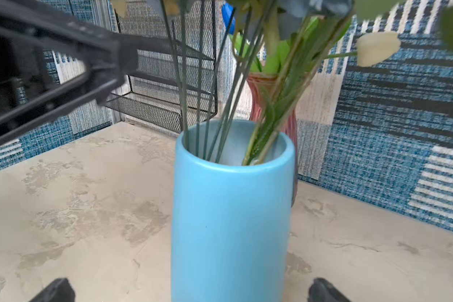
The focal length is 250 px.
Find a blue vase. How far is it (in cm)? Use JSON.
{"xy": [231, 212], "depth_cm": 12.9}
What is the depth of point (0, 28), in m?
0.08
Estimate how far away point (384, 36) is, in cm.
28.2
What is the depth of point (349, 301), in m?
0.08
